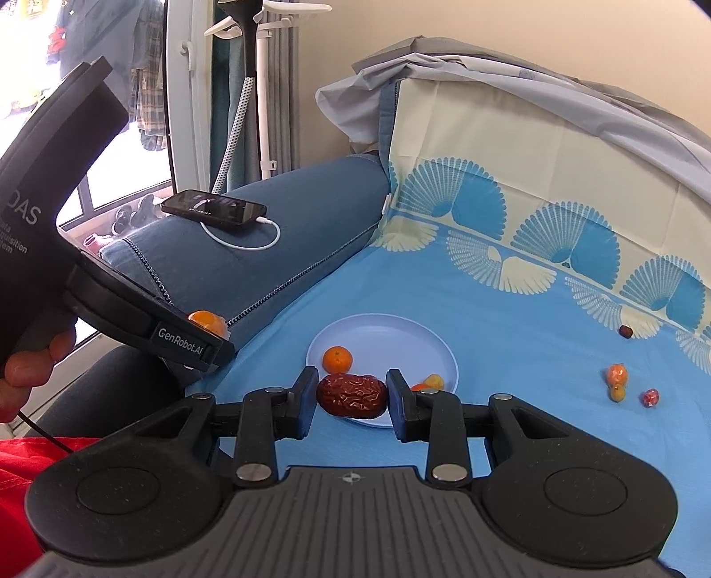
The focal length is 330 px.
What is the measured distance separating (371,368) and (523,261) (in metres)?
0.483

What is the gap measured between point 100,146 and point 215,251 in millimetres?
333

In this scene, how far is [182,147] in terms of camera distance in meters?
1.003

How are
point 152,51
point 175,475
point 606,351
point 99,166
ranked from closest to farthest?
point 175,475, point 606,351, point 152,51, point 99,166

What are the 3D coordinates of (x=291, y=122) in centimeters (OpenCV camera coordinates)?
(-22.3, -63.0, 106.8)

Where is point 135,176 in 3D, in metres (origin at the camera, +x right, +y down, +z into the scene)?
(-1.554, -0.864, 1.885)

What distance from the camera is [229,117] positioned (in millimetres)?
840

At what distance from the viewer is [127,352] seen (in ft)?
1.180

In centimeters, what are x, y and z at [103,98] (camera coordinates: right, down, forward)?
(-9.3, -7.4, 8.0)

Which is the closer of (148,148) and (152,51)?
(152,51)

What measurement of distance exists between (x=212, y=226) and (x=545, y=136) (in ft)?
2.258

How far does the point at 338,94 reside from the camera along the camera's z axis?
2.426 ft

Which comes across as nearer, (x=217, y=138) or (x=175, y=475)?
(x=175, y=475)

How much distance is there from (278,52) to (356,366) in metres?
1.012

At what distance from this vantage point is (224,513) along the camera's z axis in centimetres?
4.5

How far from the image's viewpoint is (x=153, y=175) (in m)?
1.982

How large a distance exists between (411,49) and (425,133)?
24.1 cm

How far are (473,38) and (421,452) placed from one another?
0.971 m

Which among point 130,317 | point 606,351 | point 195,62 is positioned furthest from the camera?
point 195,62

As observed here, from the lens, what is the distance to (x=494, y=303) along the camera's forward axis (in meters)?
0.588

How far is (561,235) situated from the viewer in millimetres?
639

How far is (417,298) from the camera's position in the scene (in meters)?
0.593
